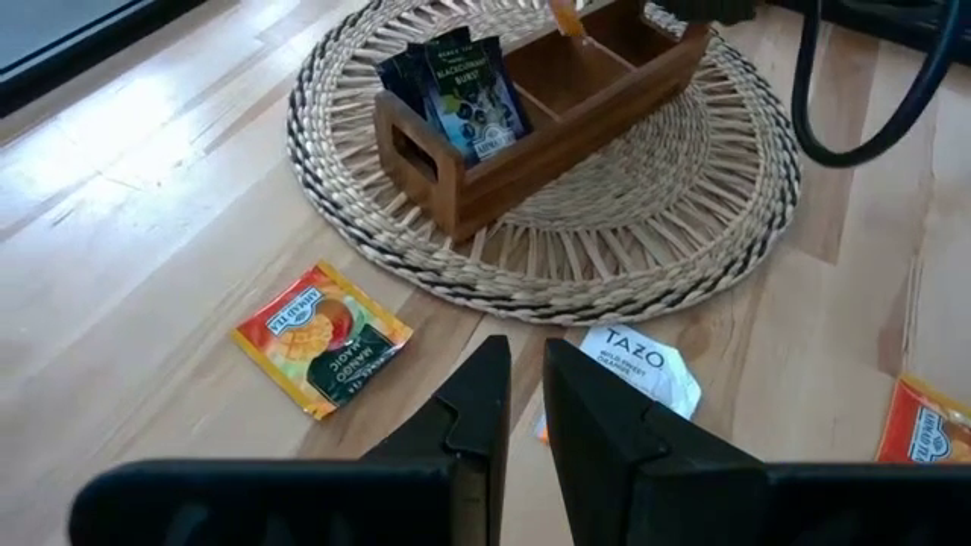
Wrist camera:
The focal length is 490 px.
**Question:** Is the 10 centimetres finger gap too small to fit the orange packet at 323,334?
(A) No
(B) Yes
**Answer:** A

**Question:** Relative to the orange packet at 323,334, is the white packet at 641,364 on the left or the right in the image?
(A) left
(B) right
**Answer:** B

